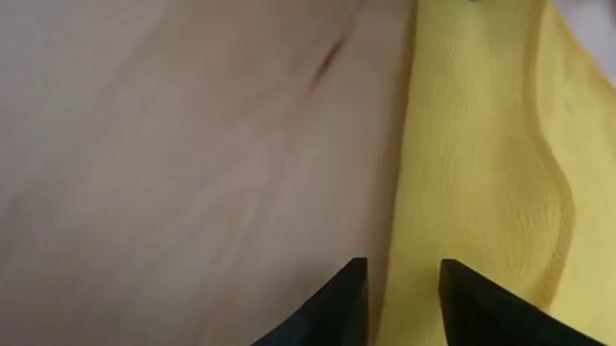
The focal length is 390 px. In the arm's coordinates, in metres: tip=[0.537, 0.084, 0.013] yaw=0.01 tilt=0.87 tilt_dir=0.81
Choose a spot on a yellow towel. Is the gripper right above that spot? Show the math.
Yellow towel: pixel (540, 161)
Going straight down, the gripper lands at: (356, 285)
Error right in the picture: about 0.090 m
Error up in the picture: about 0.057 m
Picture right, in the arm's axes = (cos(yaw), sin(yaw)) = (cos(0.01), sin(0.01)) = (1.000, 0.010)
Picture up, in the arm's axes = (-sin(yaw), cos(yaw)) = (-0.010, 1.000)
Move = error right * picture right + error up * picture up = 0.090 * (1.000, 0.010) + 0.057 * (-0.010, 1.000) = (0.089, 0.058) m
Goal = tip + move = (0.537, 0.084) + (0.089, 0.058) = (0.626, 0.142) m
Distance to move = sqrt(0.089^2 + 0.058^2) = 0.106 m
Lined up (within 0.02 m)? 0.106 >= 0.02, so no
